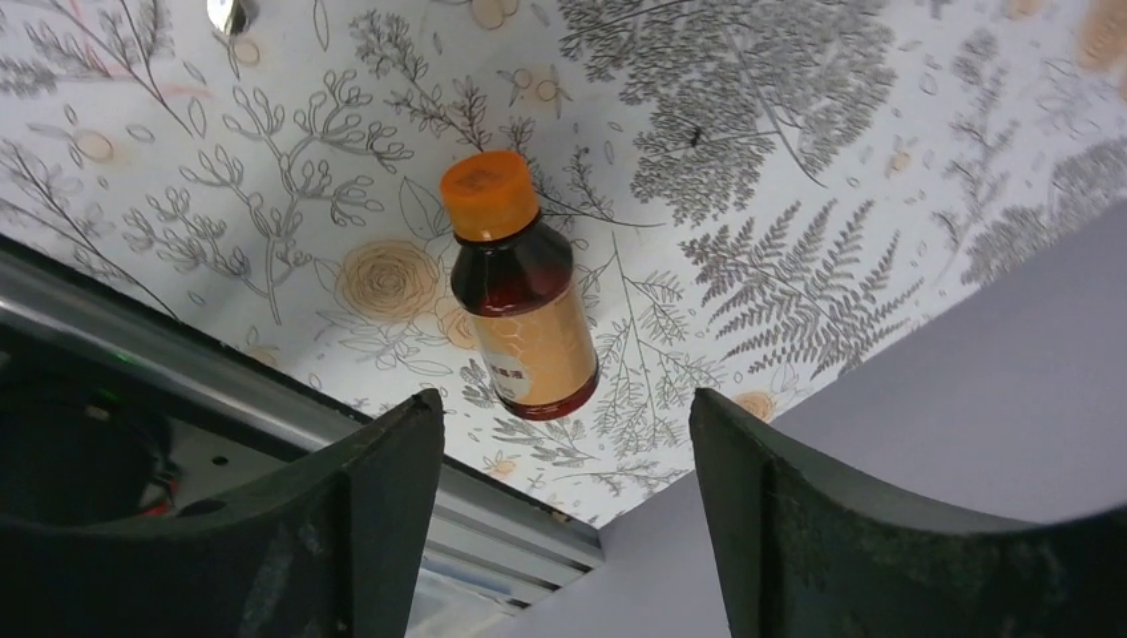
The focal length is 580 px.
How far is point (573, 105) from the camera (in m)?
0.195
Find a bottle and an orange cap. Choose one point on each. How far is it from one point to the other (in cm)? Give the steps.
Bottle: at (518, 298), depth ≈ 16.8 cm
Orange cap: at (487, 189), depth ≈ 15.4 cm
Gap across the image ≈ 3.0 cm
Depth gap = 16.8 - 15.4 = 1.4 cm
Total distance = √(gap across the image² + depth gap²) = √(3.0² + 1.4²) = 3.3 cm
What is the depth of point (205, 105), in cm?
16.9
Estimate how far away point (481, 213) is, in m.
0.156
